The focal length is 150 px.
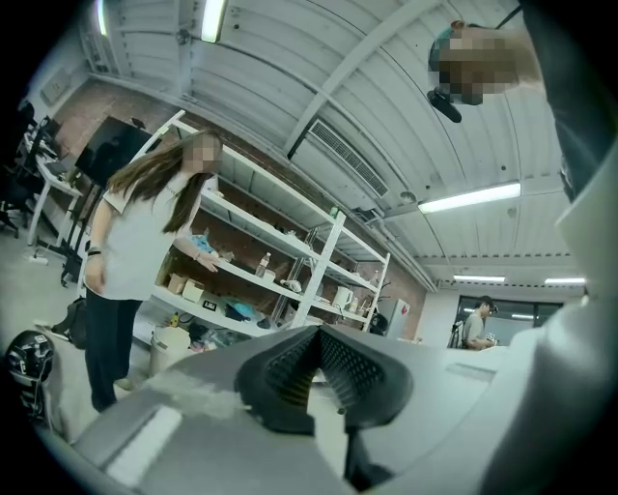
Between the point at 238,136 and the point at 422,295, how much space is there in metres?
6.028

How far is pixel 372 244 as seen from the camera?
269.6 centimetres

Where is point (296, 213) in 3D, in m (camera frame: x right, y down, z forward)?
(-0.184, -0.445, 1.675)

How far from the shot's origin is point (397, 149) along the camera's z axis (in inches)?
53.21

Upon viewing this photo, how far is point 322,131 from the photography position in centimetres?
131.3

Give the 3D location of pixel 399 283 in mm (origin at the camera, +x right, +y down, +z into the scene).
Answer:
(2117, 800, 3218)

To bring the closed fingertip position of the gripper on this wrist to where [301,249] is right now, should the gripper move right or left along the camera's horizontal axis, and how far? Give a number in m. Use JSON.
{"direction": "left", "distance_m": 0.104}

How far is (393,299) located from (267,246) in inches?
86.80

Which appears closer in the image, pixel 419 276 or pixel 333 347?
pixel 333 347

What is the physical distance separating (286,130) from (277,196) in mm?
1091

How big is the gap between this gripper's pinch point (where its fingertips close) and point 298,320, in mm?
1288

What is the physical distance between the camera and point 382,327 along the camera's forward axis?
127.9 cm

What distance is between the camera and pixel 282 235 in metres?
1.203

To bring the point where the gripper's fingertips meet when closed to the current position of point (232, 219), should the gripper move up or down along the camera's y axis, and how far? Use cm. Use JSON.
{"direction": "up", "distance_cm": 38.4}

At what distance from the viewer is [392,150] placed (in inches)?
54.79

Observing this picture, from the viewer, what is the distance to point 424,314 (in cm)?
397.6

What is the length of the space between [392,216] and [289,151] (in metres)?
1.857

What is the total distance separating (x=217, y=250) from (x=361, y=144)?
211.3 centimetres

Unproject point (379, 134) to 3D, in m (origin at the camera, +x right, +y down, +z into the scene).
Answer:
(0.753, -1.300, 1.290)

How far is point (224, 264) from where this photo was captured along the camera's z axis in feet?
3.223

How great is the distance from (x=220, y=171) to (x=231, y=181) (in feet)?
0.543

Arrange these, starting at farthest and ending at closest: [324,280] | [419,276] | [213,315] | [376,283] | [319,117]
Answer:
[419,276]
[324,280]
[376,283]
[319,117]
[213,315]

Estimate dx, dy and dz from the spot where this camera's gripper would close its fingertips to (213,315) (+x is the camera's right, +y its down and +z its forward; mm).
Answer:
(-774, 449, 843)

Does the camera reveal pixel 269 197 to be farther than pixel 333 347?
Yes

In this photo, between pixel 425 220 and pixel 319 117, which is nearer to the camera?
pixel 319 117

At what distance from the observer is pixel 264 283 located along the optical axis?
112.6cm

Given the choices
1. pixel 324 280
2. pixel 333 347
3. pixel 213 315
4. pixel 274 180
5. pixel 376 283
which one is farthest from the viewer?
pixel 324 280
